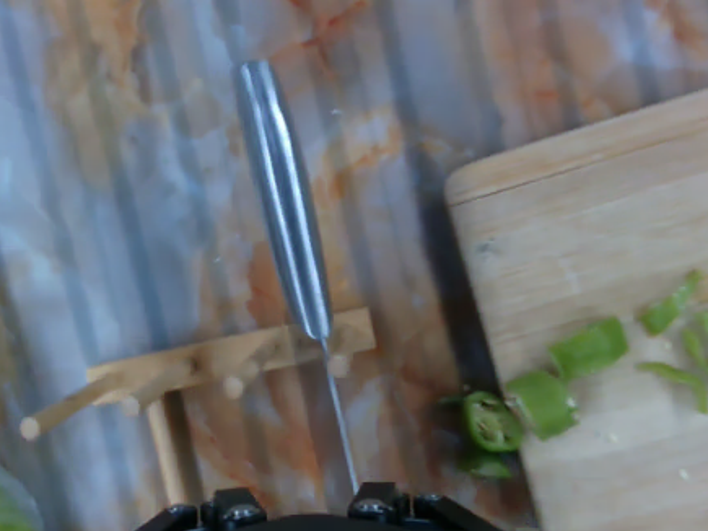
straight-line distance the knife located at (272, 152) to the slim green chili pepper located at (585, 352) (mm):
180
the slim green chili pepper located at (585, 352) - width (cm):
2.0
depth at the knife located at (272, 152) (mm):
301
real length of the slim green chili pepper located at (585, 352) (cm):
3.6
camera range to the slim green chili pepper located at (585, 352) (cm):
35.7
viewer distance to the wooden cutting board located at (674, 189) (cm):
36.1
